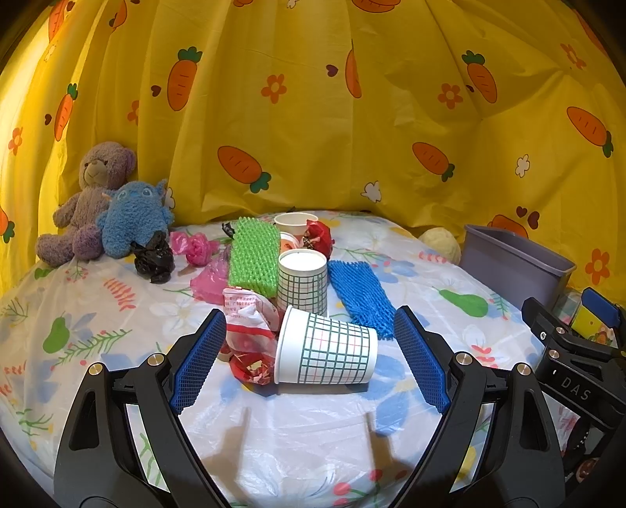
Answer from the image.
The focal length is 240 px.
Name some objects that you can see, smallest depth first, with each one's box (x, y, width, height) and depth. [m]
- blue mesh sponge: [394, 309, 56, 104]; 0.069 m
- blue mesh sponge: [170, 312, 56, 103]; 0.070 m
- checkered paper cup: [274, 306, 104, 79]; 0.167 m
- red crumpled wrapper: [229, 353, 46, 32]; 0.171 m
- red white plastic wrapper: [224, 288, 55, 97]; 0.174 m
- checkered paper cup: [277, 249, 50, 66]; 0.236 m
- green mesh sponge: [228, 218, 52, 80]; 0.274 m
- pink plastic bag: [190, 248, 39, 58]; 0.298 m
- blue mesh sponge: [328, 260, 68, 80]; 0.301 m
- red crumpled wrapper: [306, 220, 29, 39]; 0.309 m
- black plastic bag: [131, 231, 44, 53]; 0.337 m
- pink plastic bag: [170, 231, 50, 36]; 0.372 m
- blue stuffed toy: [96, 180, 78, 79]; 0.421 m

